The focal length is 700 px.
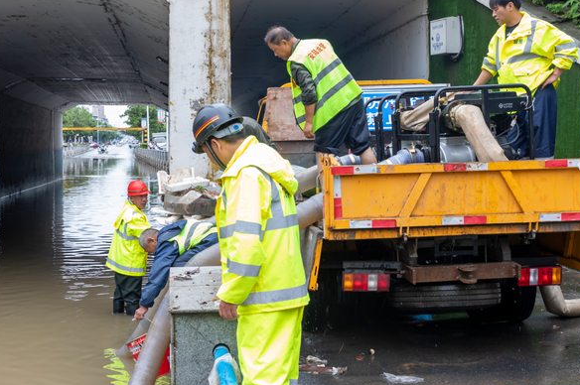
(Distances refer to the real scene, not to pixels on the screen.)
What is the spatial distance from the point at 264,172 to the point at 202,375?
4.47 feet

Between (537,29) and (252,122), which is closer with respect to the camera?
(252,122)

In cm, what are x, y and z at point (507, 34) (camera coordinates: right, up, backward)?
(202, 146, -658)

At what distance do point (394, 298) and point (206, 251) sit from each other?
190 centimetres

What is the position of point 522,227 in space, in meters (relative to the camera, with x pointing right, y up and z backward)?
(1.85, -0.28, -5.58)

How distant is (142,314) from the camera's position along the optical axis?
619 centimetres

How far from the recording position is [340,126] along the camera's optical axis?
6.52 m

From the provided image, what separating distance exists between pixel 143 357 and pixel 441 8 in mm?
9567

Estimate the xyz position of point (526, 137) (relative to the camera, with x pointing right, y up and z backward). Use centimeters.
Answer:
(209, 48, -623)

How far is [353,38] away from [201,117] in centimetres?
1418

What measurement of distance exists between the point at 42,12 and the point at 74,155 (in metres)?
63.1

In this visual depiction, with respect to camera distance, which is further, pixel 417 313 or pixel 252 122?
pixel 417 313

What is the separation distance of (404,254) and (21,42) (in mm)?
13902

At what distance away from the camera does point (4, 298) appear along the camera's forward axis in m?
8.74

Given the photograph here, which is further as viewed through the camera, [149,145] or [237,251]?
[149,145]

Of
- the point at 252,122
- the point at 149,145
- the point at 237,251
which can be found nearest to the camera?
the point at 237,251

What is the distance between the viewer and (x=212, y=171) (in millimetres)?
11315

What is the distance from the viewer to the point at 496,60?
6726 millimetres

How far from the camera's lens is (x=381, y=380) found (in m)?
5.23

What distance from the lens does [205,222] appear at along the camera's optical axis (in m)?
5.36

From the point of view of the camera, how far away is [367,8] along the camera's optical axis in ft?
48.0

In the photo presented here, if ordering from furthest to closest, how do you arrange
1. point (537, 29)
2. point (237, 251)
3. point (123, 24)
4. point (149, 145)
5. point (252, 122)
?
point (149, 145), point (123, 24), point (537, 29), point (252, 122), point (237, 251)

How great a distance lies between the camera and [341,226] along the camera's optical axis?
5404 millimetres
